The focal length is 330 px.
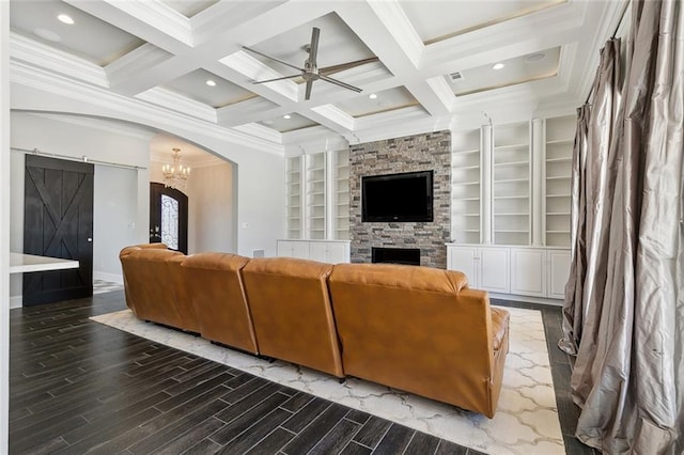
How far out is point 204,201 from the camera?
28.9 ft

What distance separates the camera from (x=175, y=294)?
3242 mm

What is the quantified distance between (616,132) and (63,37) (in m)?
5.19

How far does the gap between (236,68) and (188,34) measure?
67cm

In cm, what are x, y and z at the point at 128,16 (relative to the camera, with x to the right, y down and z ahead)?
(-188, -186, 288)

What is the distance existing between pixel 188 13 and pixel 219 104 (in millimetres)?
2393

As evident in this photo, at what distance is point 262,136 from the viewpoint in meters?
6.91

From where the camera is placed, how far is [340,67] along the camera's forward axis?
3.33 metres

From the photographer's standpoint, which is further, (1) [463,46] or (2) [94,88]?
(2) [94,88]

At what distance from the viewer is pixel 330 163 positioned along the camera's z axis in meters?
7.08

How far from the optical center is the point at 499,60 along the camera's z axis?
360 centimetres

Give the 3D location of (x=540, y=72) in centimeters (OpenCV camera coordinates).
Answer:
(264, -207, 434)

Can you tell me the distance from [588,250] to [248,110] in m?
4.96

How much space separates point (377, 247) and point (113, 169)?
5.56 m

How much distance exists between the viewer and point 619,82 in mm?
2496

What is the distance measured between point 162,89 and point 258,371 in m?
4.40

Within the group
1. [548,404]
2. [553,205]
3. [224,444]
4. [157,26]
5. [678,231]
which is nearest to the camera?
[678,231]

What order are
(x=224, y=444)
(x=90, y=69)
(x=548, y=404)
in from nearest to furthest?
(x=224, y=444) → (x=548, y=404) → (x=90, y=69)

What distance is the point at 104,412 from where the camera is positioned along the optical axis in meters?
2.07

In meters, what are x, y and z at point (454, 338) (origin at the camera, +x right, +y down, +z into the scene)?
(0.63, 0.62, 1.83)

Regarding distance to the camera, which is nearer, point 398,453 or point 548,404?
point 398,453

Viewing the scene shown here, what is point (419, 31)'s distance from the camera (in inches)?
134

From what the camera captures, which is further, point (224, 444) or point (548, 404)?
point (548, 404)
